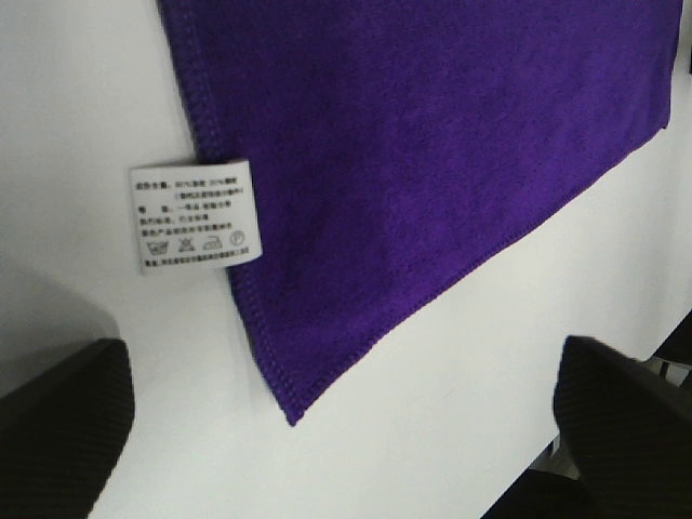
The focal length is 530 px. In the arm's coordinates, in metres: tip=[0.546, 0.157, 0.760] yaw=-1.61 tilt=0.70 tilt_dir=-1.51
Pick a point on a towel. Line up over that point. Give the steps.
Towel: at (412, 134)
Spot straight below the gripper: (260, 321)
Error right in the picture ≈ 0.062 m
Error up in the picture ≈ 0.046 m
Picture right, in the arm's axes = (cos(yaw), sin(yaw)) = (cos(-1.61), sin(-1.61)) = (-0.039, -0.999)
Picture up, in the arm's axes = (-sin(yaw), cos(yaw)) = (0.999, -0.039)
Move = error right * picture right + error up * picture up = 0.062 * (-0.039, -0.999) + 0.046 * (0.999, -0.039) = (0.044, -0.064) m
Target = tip + move = (0.546, 0.157) + (0.044, -0.064) = (0.590, 0.093) m
Distance to move = sqrt(0.044^2 + (-0.064)^2) = 0.078 m
Lined up before moving (within 0.02 m)? 0.078 >= 0.02, so no
